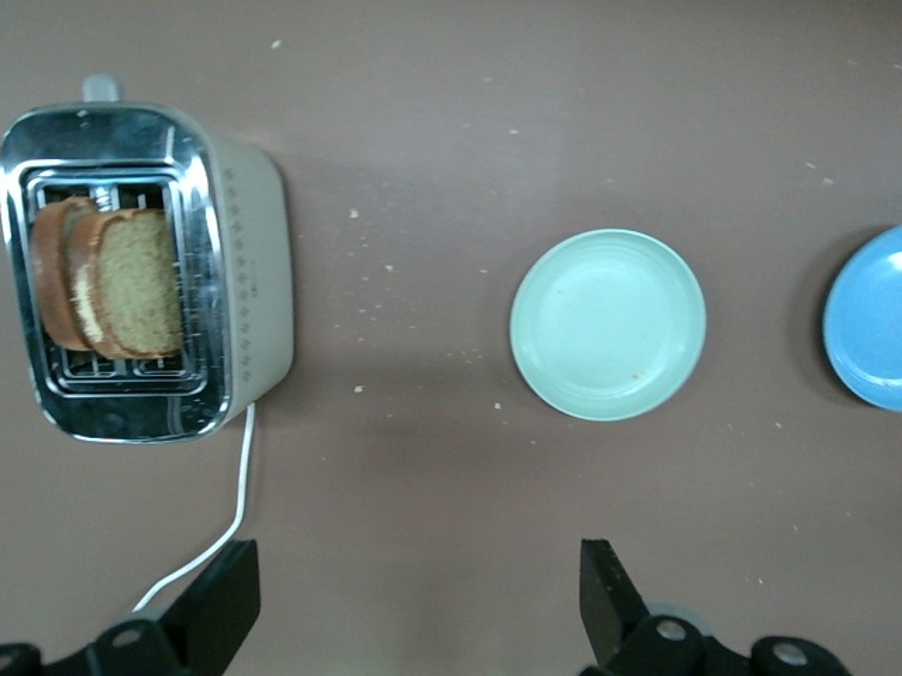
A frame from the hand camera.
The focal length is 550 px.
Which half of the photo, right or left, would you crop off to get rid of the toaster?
left
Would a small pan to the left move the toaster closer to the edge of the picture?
no
